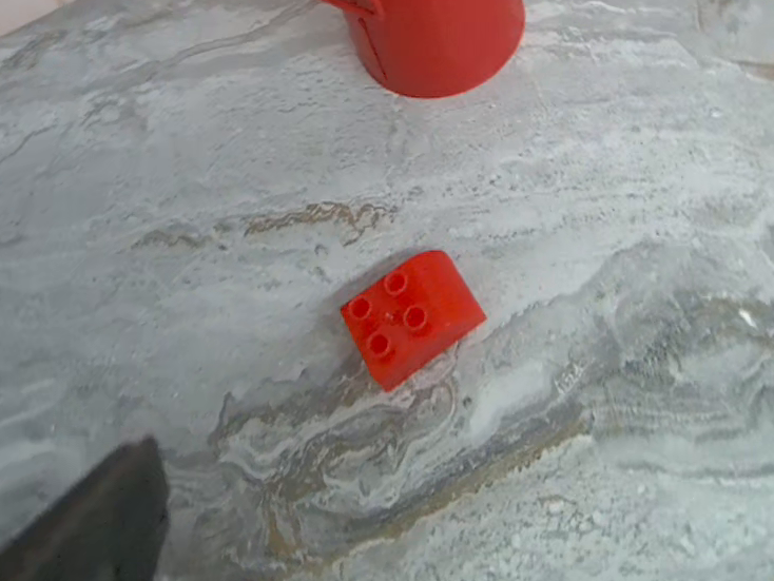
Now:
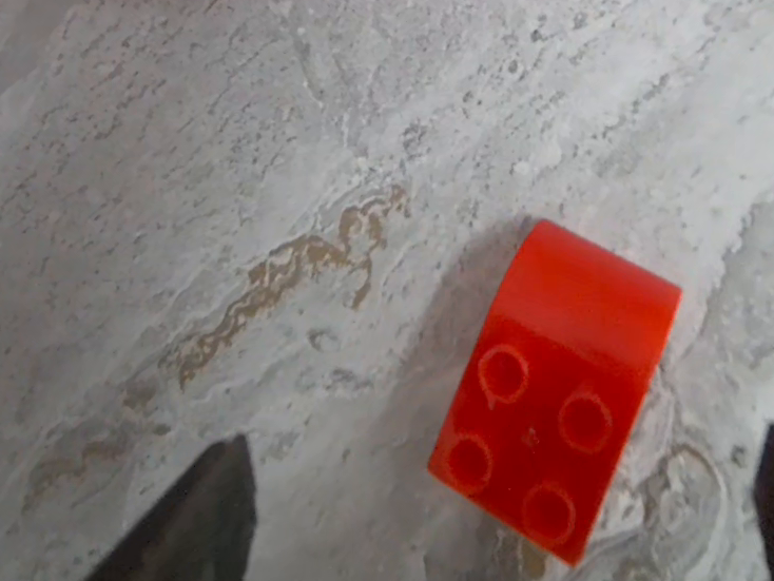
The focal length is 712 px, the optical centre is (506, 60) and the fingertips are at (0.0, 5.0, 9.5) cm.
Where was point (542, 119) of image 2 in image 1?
[473, 216]
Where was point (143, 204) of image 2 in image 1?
[281, 149]
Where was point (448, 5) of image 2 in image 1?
[464, 148]
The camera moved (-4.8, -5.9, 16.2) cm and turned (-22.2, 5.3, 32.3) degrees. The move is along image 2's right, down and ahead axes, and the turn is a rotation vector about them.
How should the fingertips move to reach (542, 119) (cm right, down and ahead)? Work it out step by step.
In image 1: (473, 216)
Lens distortion: small, but non-square pixels can throw off triangulation
Depth by eye ≈ 15.5 cm
Right of the camera = (x − centre x) × depth / focal length = (542 − 506) × 15.5 / 712 = 0.8 cm
Down from the camera = (y − centre y) × depth / focal length = (119 − 60) × 15.5 / 712 = 1.3 cm
From the fingertips = (right, down, depth) − fingertips = (0.8, 1.3, 15.5) − (0.0, 5.0, 9.5) = (0.8, -3.7, 6.0) cm
Would closing now pinch that exact spot? no
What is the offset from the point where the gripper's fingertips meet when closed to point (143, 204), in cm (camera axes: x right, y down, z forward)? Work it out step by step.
In image 1: (281, 149)
Lens distortion: small
With the camera's turn undone = (281, 149) rotated by (22.2, -5.3, -32.3) degrees = (219, 12)
Shift in y = 12 − 204 = -192 px
Pixels from centre = 12 − 60 = -48 px
Depth = (focal length × move down − pixels from centre × move ahead) / shift = (712 × (-5.9) − (-48) × 16.2) / (-192) = (-4200.8 − (-777.6)) / (-192) = -3423.2 / (-192) = 17.8 cm
Right of the camera ≈ -9.1 cm
Down from the camera ≈ 3.4 cm
From the fingertips = (right, down, depth) − fingertips = (-9.1, 3.4, 17.8) − (0.0, 5.0, 9.5) = (-9.1, -1.6, 8.3) cm
Would closing now pinch that exact spot? no
